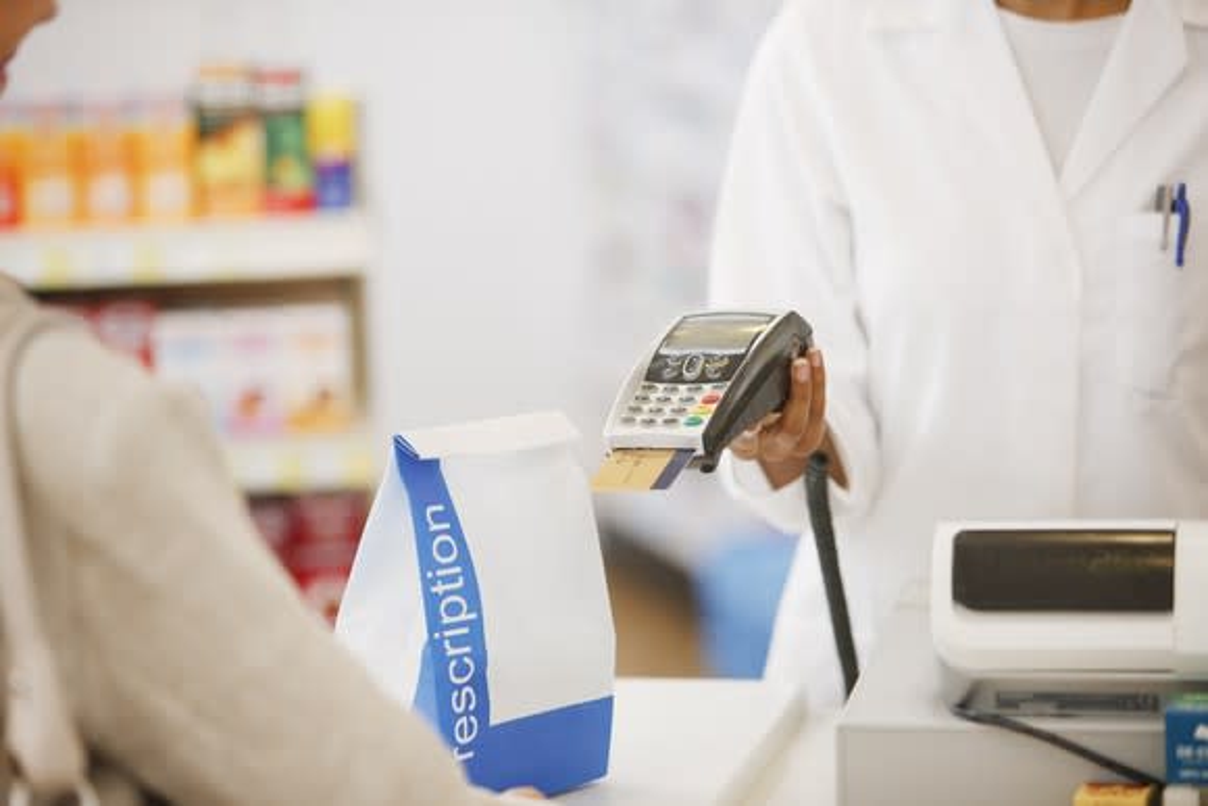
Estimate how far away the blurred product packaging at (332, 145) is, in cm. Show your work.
Edge pixels: (332, 94), (332, 209)
True size ≈ 26.1 cm
Size in pixels = 209 − 94 = 115 px
Focal length ≈ 1820 px
Depth = focal length × true size / size in pixels = 1820 × 26.1 / 115 = 413.1 cm
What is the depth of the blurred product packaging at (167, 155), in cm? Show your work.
Edge pixels: (161, 101), (165, 224)
True size ≈ 28.3 cm
Size in pixels = √((165 − 161)² + (224 − 101)²) = 123 px
Depth = focal length × true size / size in pixels = 1820 × 28.3 / 123 = 418.7 cm
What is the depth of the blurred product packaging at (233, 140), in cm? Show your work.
Edge pixels: (224, 63), (233, 217)
True size ≈ 35.2 cm
Size in pixels = √((233 − 224)² + (217 − 63)²) = 154 px
Depth = focal length × true size / size in pixels = 1820 × 35.2 / 154 = 416.0 cm
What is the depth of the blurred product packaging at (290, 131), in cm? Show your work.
Edge pixels: (282, 68), (291, 213)
True size ≈ 33.2 cm
Size in pixels = √((291 − 282)² + (213 − 68)²) = 145 px
Depth = focal length × true size / size in pixels = 1820 × 33.2 / 145 = 416.7 cm
